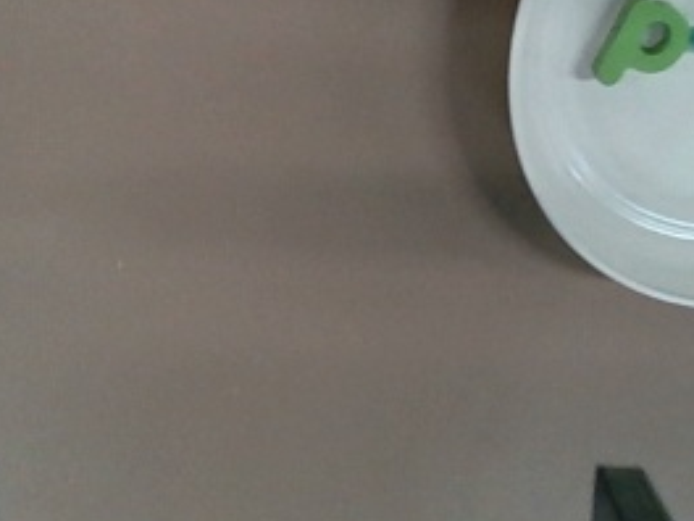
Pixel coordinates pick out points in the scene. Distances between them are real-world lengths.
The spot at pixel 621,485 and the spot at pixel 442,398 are twenty-seven centimetres apart.
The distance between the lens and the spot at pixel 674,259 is thirty-seven centimetres.
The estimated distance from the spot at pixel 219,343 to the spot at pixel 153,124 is nine centimetres.
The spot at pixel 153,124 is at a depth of thirty-three centimetres.
